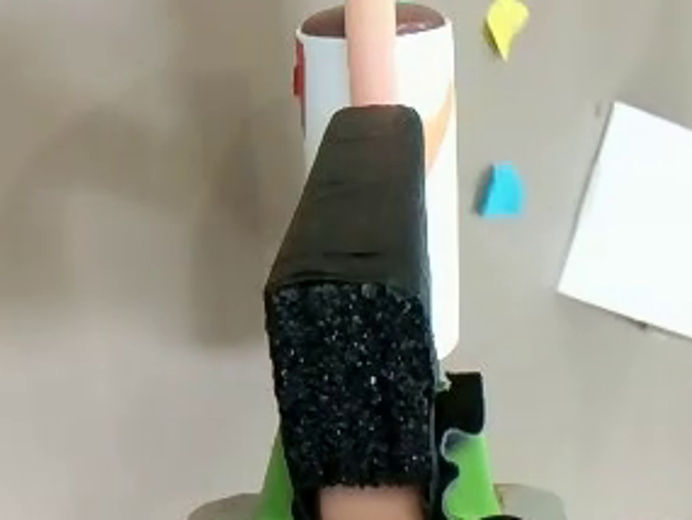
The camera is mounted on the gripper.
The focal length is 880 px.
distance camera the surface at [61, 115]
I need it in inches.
9.2 inches

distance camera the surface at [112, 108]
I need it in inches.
9.6 inches

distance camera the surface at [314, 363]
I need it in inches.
4.0 inches

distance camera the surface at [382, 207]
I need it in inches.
4.8 inches

